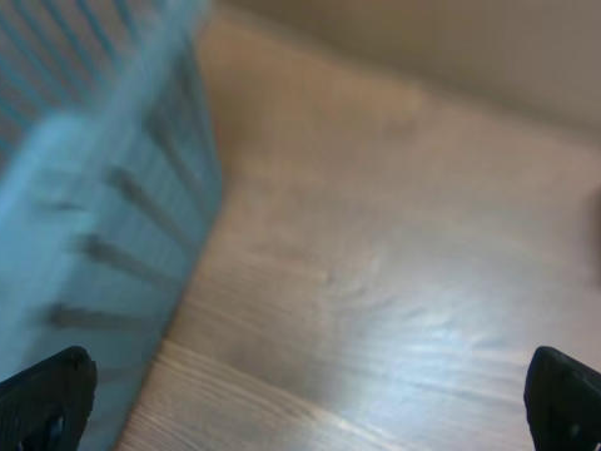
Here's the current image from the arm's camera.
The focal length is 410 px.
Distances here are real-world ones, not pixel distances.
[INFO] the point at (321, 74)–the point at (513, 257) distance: 317 mm
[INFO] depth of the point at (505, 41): 405 mm
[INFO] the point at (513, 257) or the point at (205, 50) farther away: the point at (205, 50)
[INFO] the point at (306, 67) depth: 523 mm
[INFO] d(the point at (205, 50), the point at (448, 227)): 381 mm
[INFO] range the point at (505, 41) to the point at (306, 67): 232 mm
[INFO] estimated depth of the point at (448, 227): 449 mm
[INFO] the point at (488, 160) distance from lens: 473 mm
